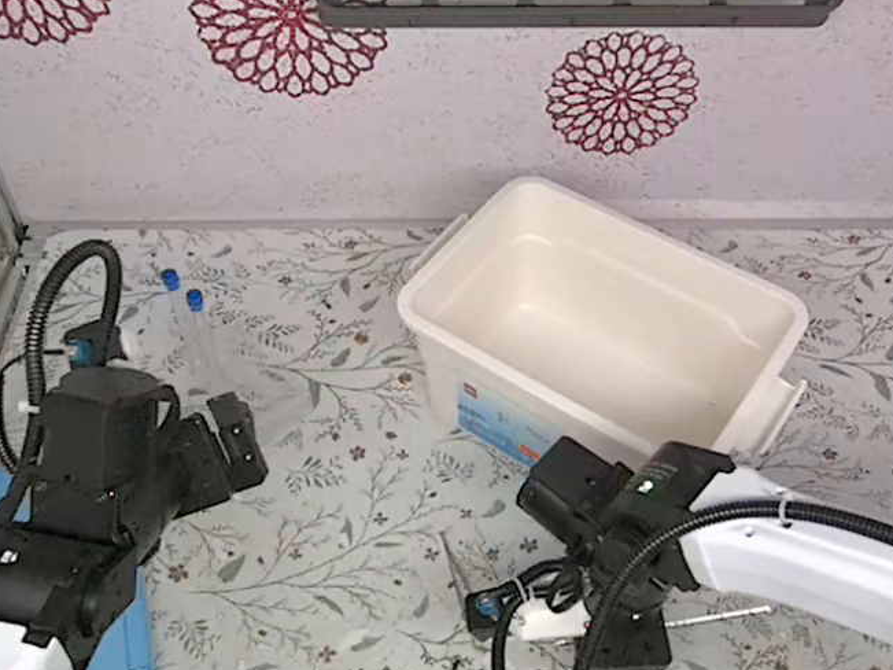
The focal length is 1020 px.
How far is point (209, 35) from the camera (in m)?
1.083
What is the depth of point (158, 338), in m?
1.133
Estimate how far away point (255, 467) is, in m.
0.723
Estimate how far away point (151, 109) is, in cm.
115.1
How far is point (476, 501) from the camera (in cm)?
100.4
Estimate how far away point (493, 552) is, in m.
0.968
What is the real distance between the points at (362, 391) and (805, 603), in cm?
60.4
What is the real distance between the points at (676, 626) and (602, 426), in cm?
21.1
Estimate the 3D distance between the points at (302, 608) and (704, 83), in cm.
70.6
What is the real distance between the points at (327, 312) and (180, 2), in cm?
36.2
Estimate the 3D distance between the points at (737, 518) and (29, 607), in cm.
38.5
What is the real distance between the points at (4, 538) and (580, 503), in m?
0.356
